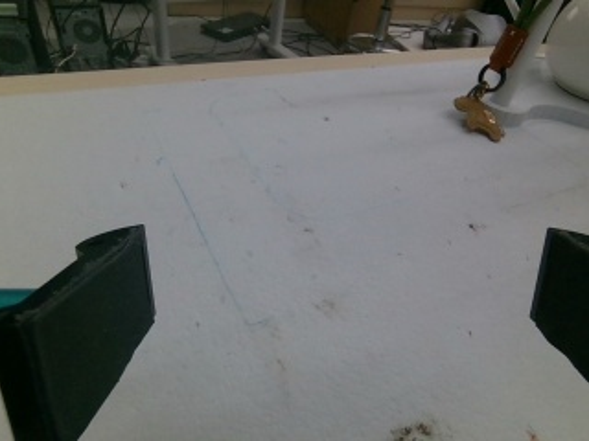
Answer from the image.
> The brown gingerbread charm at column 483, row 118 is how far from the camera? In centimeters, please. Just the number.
37.0
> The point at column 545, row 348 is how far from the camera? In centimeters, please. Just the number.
20.5
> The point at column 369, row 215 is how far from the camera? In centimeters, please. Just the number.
26.5
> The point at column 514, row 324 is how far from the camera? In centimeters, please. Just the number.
21.4
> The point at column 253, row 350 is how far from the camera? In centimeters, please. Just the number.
18.5
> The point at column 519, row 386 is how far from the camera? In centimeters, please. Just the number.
18.8
